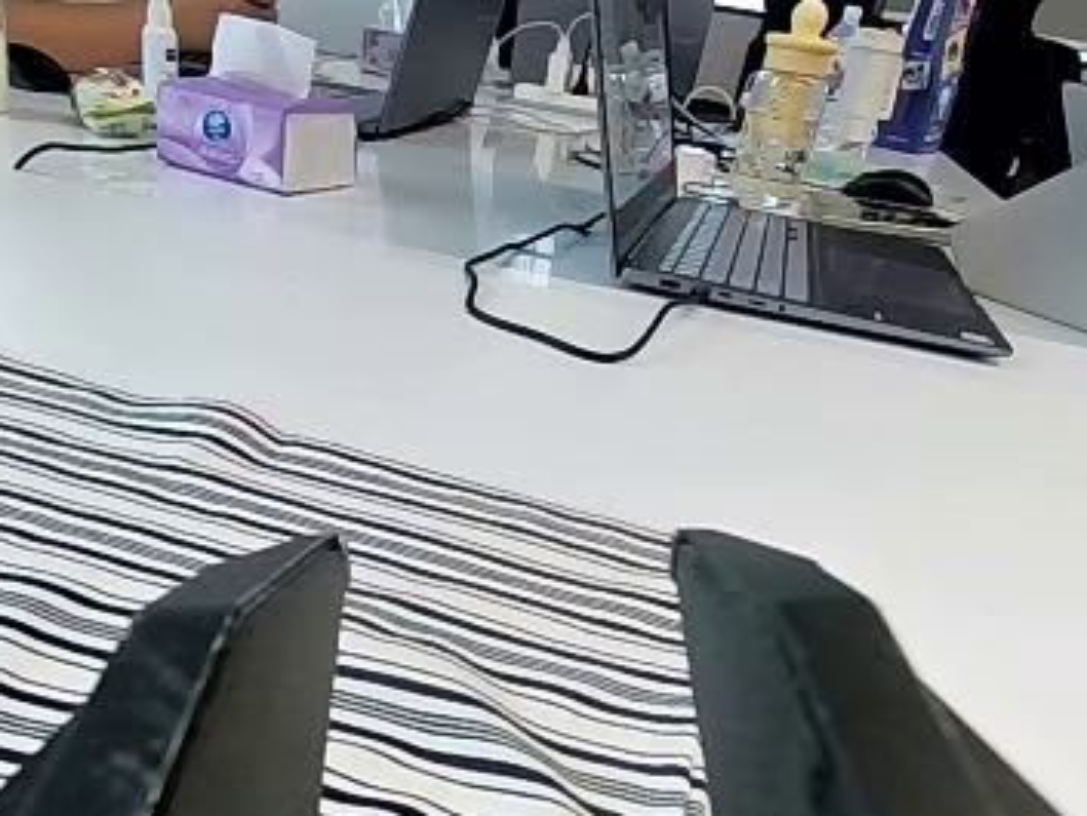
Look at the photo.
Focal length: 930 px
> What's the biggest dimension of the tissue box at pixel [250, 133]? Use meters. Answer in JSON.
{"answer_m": 0.15}
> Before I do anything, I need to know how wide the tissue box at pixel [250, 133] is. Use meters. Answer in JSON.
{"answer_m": 0.07}
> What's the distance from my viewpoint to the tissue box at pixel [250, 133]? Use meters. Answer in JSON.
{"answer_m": 0.71}
